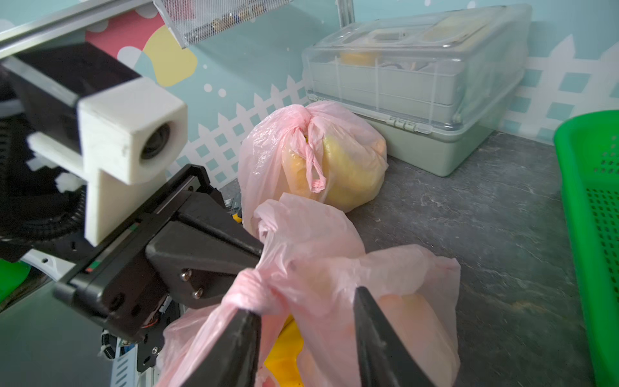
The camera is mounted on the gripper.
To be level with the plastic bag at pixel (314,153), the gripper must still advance 23.9cm.
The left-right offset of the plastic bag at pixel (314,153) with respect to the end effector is 1.2cm right.
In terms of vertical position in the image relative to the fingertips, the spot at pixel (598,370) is further down.
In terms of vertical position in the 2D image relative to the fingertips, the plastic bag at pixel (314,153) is further up.
